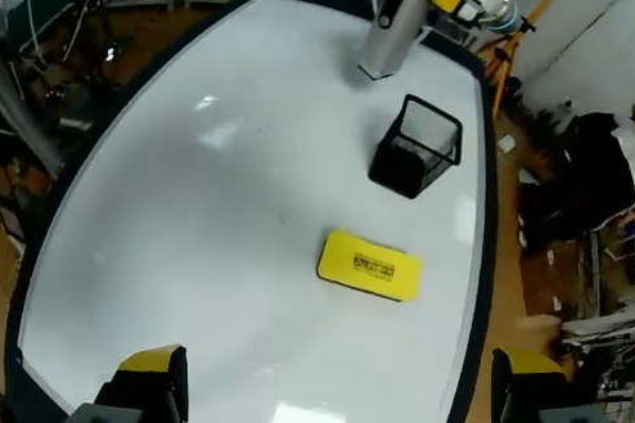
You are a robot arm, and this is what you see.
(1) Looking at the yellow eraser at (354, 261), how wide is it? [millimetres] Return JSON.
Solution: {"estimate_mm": 50}
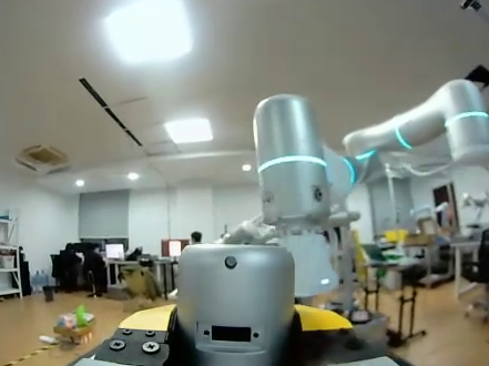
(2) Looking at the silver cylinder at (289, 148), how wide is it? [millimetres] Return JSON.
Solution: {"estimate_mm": 92}
